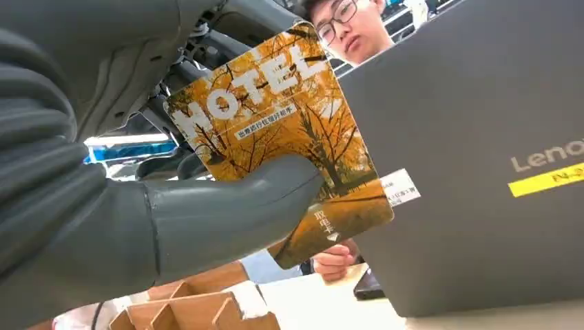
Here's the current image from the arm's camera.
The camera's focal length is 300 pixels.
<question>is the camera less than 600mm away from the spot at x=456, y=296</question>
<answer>Yes.</answer>
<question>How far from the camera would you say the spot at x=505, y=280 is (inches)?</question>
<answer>10.6in.</answer>
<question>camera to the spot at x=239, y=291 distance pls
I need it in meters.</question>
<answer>0.269m.</answer>
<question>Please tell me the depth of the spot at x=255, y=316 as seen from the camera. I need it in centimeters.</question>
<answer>24.9cm.</answer>
